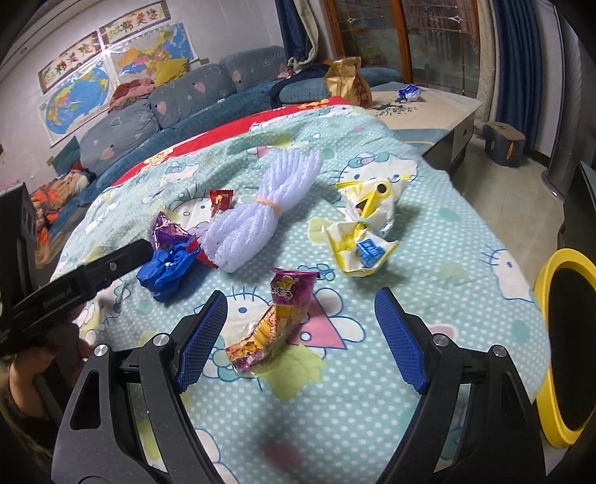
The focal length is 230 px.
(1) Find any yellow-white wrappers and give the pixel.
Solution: (364, 231)
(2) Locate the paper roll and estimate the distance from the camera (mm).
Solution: No paper roll in view, so I can't say.
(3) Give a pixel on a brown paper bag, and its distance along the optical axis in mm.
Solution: (348, 80), 793 mm
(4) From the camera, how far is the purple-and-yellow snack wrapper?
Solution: 134 mm
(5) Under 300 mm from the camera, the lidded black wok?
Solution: No lidded black wok in view, so I can't say.
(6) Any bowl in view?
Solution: no
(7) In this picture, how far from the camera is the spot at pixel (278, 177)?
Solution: 223 mm
